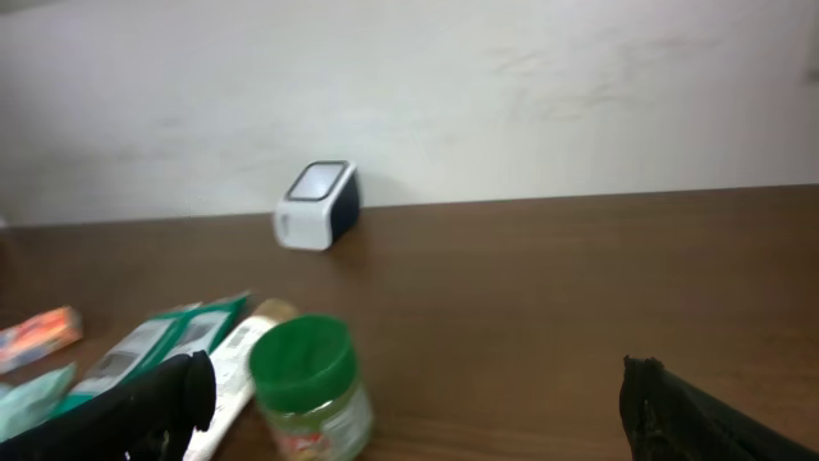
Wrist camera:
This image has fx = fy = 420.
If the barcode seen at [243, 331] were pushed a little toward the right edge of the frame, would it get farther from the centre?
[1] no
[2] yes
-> [1]
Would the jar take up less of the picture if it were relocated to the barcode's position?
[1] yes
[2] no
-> [1]
